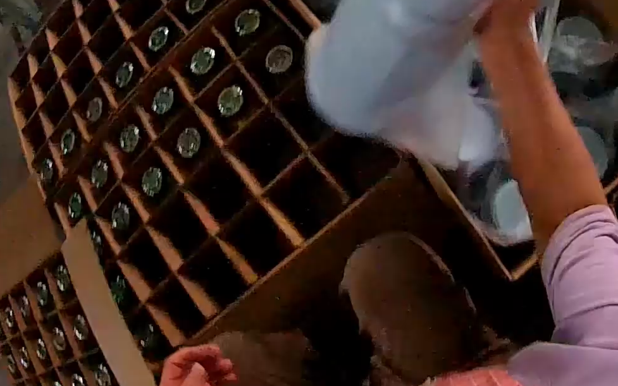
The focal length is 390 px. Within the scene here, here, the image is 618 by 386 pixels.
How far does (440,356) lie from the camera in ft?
1.29

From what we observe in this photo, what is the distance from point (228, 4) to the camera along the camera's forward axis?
696mm

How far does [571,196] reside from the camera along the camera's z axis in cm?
30.0

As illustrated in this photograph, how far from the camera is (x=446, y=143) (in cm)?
44.4

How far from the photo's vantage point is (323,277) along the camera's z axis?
62.3 centimetres

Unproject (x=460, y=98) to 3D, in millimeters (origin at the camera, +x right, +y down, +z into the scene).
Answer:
(171, -108, 413)

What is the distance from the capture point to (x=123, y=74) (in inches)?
29.70

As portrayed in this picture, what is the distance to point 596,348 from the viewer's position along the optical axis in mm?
184

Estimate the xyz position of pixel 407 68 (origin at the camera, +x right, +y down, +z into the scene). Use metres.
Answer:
(0.093, -0.120, 0.356)

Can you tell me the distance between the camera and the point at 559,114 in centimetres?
30.2

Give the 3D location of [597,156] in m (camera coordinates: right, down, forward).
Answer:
(0.438, -0.049, 0.480)

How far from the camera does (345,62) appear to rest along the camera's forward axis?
0.39m
